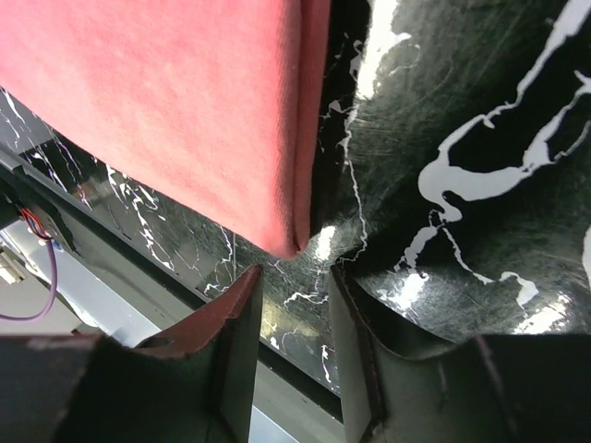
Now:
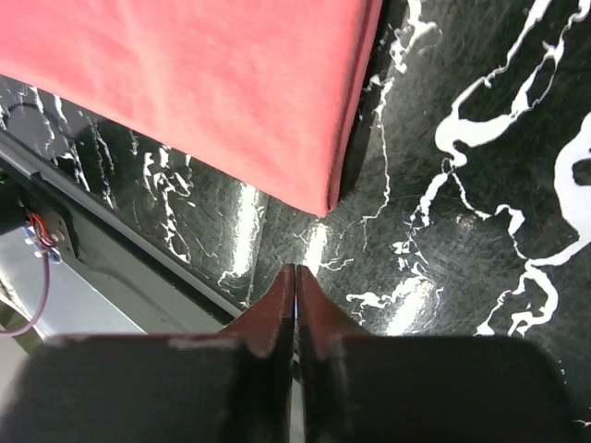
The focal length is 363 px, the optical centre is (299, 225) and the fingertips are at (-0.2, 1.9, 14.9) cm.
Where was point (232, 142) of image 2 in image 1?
[173, 176]
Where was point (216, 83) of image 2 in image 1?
[137, 108]
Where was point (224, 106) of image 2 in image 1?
[154, 136]
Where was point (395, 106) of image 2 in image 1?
[364, 141]
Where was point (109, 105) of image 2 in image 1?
[46, 118]
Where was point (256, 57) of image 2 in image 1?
[172, 80]
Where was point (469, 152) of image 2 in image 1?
[464, 207]
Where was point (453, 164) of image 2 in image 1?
[444, 218]
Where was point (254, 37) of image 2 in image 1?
[166, 52]
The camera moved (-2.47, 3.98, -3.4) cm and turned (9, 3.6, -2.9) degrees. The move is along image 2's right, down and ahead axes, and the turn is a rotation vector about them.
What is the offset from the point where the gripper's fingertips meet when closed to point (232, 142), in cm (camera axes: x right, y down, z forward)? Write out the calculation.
Match in image 1: (173, 176)
Lens distortion: small
Without the rotation = (173, 176) rotated by (-9, -3.6, 2.9) degrees = (150, 226)
Shift in y = 226 − 142 = 84 px
Pixels from centre = 226 − 225 = 1 px
Depth = (focal length × move down − pixels from centre × move ahead) / shift = (363 × 3.98 − 1 × (-3.4)) / 84 = (1444.74 − (-3.4)) / 84 = 1448.14 / 84 = 17.2 cm
Right of the camera = (x − centre x) × depth / focal length = (232 − 299) × 17.2 / 363 = -3.2 cm
Down from the camera = (y − centre y) × depth / focal length = (142 − 225) × 17.2 / 363 = -3.9 cm
Offset = (right, down, depth) − fingertips = (-3.2, -3.9, 17.2) − (-0.2, 1.9, 14.9) = (-3.0, -5.8, 2.3) cm
Between the fingers? no
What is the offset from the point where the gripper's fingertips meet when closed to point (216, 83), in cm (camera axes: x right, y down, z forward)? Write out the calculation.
Match in image 1: (137, 108)
Lens distortion: small
Without the rotation = (137, 108) rotated by (-9, -3.6, 2.9) degrees = (121, 157)
Shift in x = 121 − 216 = -95 px
Pixels from centre = 121 − 299 = -178 px
Depth = (focal length × move right − pixels from centre × move ahead) / shift = (363 × (-2.47) − (-178) × (-3.4)) / (-95) = (-896.61 − 605.2) / (-95) = -1501.81 / (-95) = 15.8 cm
Right of the camera = (x − centre x) × depth / focal length = (216 − 299) × 15.8 / 363 = -3.6 cm
Down from the camera = (y − centre y) × depth / focal length = (83 − 225) × 15.8 / 363 = -6.2 cm
Offset = (right, down, depth) − fingertips = (-3.6, -6.2, 15.8) − (-0.2, 1.9, 14.9) = (-3.4, -8.1, 0.9) cm
Between the fingers? no
